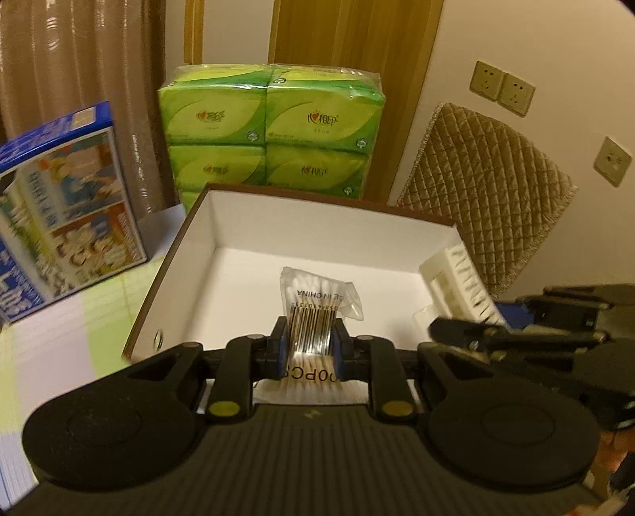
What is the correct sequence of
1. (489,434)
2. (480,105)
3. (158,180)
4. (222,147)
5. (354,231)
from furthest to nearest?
(158,180), (480,105), (354,231), (222,147), (489,434)

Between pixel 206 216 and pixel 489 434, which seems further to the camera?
pixel 206 216

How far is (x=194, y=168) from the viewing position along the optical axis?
37.2cm

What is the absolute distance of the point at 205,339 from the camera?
0.339m

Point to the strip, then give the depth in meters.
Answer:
(464, 278), 0.167 meters

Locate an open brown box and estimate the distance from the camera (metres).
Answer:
(174, 254), 0.285 metres

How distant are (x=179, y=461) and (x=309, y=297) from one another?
111mm

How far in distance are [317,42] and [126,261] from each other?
0.502m

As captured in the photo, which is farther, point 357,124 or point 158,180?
point 158,180

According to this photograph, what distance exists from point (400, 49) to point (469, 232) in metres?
0.519

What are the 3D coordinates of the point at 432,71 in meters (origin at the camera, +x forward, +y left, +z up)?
(0.688, -0.350, 0.525)

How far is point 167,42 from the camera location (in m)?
0.822

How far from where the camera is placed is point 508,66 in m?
0.513

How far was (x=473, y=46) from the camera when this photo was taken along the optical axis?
0.556 m

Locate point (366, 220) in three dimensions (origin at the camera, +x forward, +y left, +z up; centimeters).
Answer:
(39.0, -7.4, 4.4)

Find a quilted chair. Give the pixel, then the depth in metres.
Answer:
[488,210], 0.670 metres

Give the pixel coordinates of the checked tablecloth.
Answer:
[59,341]

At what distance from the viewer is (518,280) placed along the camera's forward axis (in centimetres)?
71.9

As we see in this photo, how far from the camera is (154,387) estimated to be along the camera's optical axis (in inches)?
2.44

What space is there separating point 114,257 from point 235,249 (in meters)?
0.190

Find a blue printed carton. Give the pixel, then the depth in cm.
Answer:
[59, 222], 26.5 cm

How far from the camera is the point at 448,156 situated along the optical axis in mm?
713
